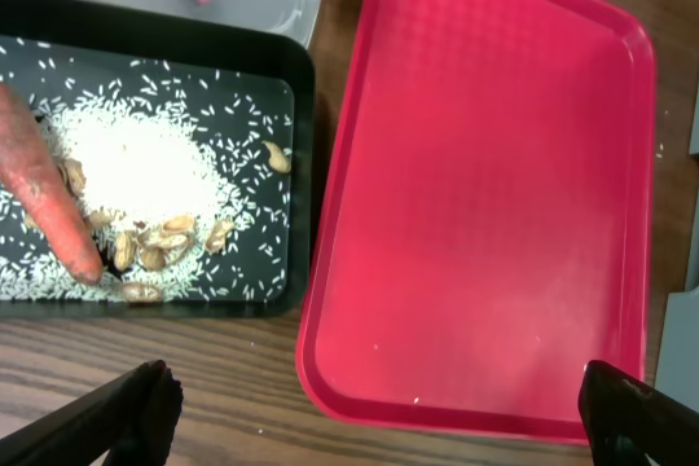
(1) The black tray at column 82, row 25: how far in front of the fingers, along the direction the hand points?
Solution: about 0.218 m
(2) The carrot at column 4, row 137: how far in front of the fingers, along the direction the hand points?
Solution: about 0.156 m
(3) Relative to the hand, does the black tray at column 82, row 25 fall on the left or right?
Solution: left
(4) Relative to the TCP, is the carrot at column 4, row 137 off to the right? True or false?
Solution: false
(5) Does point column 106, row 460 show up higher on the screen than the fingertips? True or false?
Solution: false
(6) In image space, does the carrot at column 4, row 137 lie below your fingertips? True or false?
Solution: false
